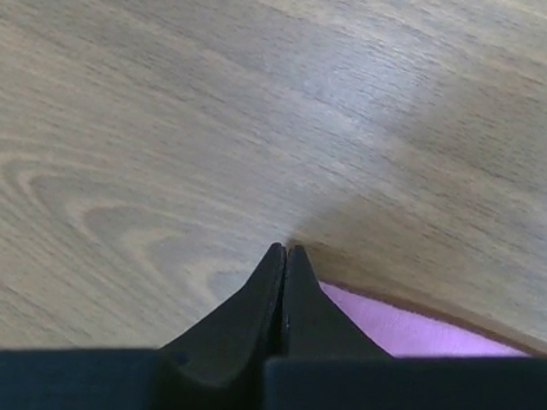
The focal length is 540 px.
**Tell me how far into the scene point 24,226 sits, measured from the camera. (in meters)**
0.181 m.

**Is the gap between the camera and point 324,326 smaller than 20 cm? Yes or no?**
Yes.

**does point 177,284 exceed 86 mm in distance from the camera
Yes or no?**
Yes.

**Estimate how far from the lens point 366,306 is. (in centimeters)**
15.0 cm.

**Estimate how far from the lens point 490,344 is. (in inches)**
5.6 in.

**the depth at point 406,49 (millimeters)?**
139 mm.

